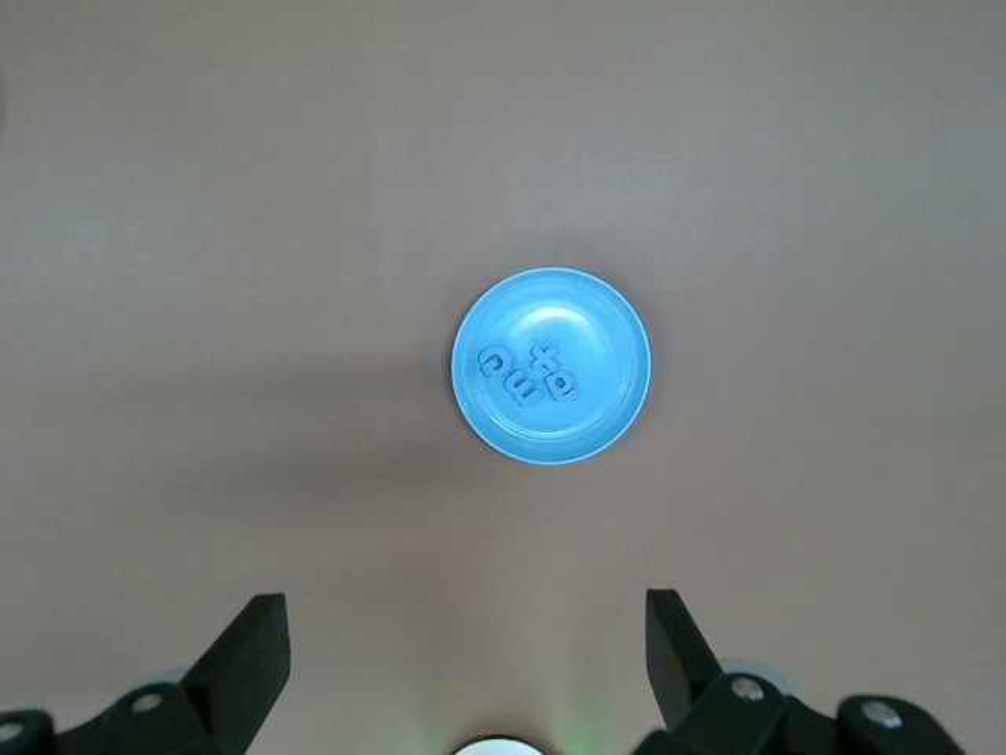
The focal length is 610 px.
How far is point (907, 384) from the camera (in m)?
0.63
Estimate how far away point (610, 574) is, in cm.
66.4
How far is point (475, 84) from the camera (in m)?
0.58
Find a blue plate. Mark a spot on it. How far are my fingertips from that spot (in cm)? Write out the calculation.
Where the fingertips would meet: at (466, 601), depth ≈ 16.4 cm
Blue plate: at (550, 362), depth ≈ 61.9 cm
Forward = object depth − fingertip depth = 61.9 − 16.4 = 45.5 cm
Right of the fingertips ≈ 5.6 cm
Down from the fingertips ≈ -7.8 cm
Total distance = √(forward² + right² + down²) = √(45.5² + 5.6² + (-7.8)²) = 46.5 cm
